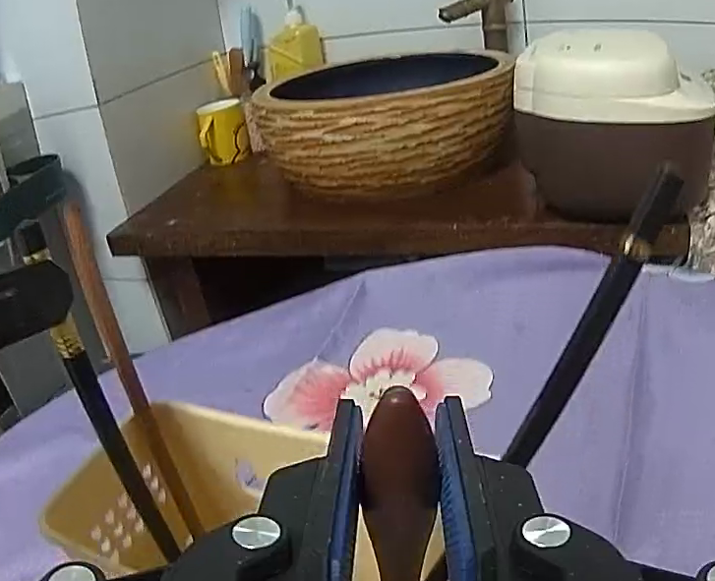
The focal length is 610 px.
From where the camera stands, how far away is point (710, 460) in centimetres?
31.5

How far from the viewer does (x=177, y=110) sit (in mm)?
1013

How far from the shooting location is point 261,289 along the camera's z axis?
1049 mm

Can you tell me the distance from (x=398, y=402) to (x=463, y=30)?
1029mm

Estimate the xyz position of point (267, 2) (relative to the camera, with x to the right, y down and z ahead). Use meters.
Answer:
(-0.183, -0.556, 1.073)

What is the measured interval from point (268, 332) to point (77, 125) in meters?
0.57

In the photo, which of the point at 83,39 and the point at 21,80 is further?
the point at 21,80

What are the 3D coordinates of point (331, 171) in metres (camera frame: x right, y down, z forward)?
(-0.033, -0.149, 0.749)

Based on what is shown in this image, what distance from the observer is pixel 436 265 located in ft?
1.74

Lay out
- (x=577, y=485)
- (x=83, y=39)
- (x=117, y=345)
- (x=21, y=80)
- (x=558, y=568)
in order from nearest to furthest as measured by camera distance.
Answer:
(x=558, y=568), (x=117, y=345), (x=577, y=485), (x=83, y=39), (x=21, y=80)

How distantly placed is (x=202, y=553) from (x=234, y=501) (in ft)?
0.52

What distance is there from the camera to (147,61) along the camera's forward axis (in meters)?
0.92

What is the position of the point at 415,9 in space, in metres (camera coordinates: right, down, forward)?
(0.100, -0.507, 1.006)

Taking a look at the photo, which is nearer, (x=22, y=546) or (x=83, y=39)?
(x=22, y=546)

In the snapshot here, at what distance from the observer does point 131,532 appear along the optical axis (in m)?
0.20

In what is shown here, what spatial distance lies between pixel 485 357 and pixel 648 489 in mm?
169

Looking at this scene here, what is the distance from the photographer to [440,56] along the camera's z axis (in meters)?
0.95

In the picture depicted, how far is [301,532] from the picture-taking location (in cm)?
8.1

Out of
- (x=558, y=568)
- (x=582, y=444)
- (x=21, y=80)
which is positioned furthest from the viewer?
(x=21, y=80)

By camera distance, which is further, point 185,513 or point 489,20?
point 489,20

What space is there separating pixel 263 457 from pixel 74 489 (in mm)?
69

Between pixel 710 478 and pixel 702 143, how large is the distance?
396 millimetres

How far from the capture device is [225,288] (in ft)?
3.10
